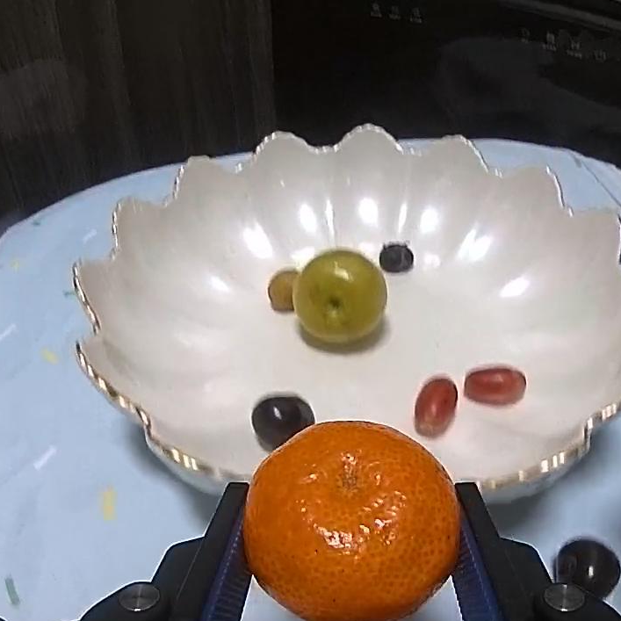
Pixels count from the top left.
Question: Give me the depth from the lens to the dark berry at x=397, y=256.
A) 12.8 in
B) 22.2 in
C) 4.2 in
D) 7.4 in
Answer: A

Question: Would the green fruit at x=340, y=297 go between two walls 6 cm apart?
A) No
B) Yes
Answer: B

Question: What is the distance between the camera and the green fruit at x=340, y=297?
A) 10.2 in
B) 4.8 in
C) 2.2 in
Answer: A

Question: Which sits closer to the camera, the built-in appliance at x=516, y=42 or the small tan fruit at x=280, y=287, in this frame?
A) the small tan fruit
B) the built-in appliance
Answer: A

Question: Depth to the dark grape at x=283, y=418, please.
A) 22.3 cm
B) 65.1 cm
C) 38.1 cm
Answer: A

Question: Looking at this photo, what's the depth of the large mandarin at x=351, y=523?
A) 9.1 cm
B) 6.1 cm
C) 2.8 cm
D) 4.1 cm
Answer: A

